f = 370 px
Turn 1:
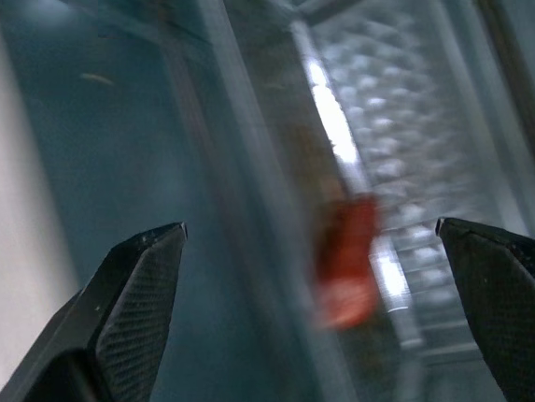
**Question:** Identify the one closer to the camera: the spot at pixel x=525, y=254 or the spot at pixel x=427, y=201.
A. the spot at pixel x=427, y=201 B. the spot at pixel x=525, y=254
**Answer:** B

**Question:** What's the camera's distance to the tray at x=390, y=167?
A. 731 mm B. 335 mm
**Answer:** B

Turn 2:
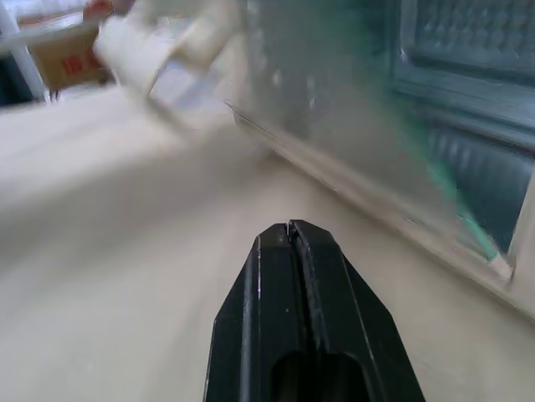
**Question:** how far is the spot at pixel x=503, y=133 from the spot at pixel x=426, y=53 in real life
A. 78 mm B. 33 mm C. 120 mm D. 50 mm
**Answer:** C

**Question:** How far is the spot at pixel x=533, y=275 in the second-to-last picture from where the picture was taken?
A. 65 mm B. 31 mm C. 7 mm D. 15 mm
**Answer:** A

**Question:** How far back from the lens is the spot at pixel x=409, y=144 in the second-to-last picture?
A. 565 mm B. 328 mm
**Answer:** B

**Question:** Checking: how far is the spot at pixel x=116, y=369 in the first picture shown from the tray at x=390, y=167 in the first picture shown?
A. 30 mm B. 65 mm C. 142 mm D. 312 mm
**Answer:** D

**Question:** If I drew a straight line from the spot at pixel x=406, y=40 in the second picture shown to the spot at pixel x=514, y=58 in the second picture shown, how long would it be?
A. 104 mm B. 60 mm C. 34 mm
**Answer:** A

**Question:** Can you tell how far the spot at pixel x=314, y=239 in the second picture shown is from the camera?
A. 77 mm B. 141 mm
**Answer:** A

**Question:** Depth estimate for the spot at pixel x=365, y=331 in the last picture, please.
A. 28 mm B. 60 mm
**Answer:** B

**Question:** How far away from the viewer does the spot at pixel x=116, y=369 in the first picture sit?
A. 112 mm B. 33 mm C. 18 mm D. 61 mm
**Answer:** D

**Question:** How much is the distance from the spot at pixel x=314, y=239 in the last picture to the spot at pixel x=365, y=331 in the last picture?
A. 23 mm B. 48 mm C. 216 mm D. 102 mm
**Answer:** A

